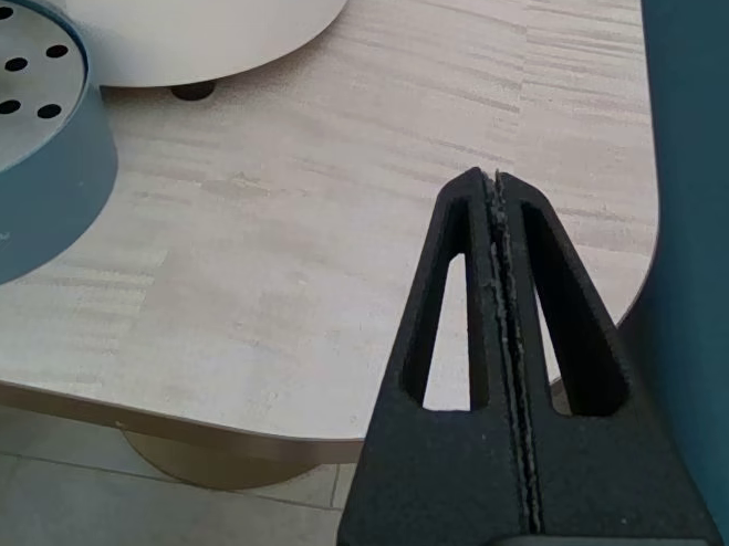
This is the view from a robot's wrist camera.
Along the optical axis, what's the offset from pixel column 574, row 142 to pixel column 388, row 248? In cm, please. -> Approximately -4.8 centimetres
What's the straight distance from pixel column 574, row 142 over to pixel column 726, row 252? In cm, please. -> Approximately 34.2 centimetres
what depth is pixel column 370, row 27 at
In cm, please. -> Approximately 36.3 centimetres
